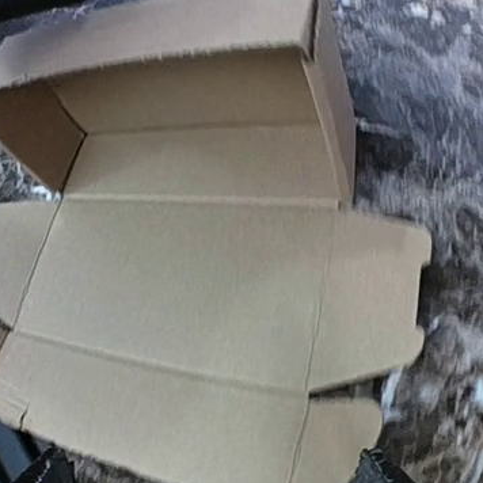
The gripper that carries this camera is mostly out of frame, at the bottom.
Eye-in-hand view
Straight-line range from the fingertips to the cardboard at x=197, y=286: 13.7 cm.
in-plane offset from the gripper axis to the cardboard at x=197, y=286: 0.9 cm to the left, 3.1 cm down.
